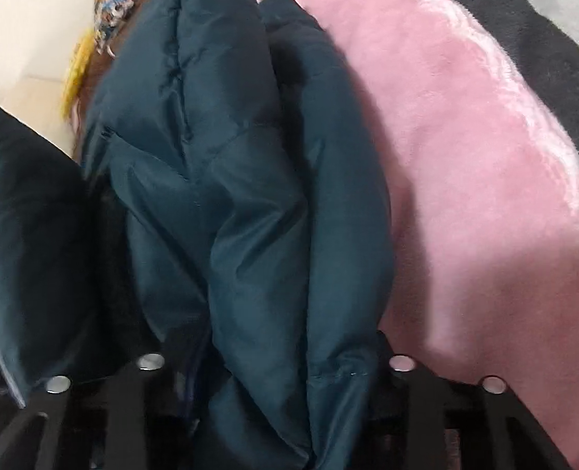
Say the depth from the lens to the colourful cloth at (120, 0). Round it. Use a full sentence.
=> In camera coordinates, the colourful cloth at (120, 0) has a depth of 74 centimetres.
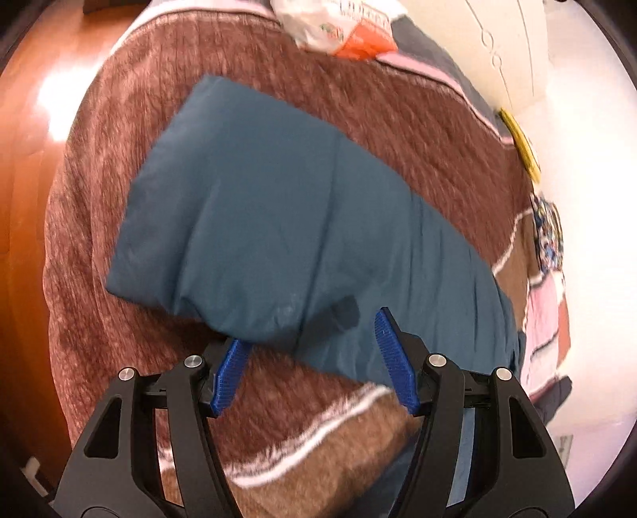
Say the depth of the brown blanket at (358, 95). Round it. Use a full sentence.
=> In camera coordinates, the brown blanket at (358, 95) has a depth of 20 centimetres.
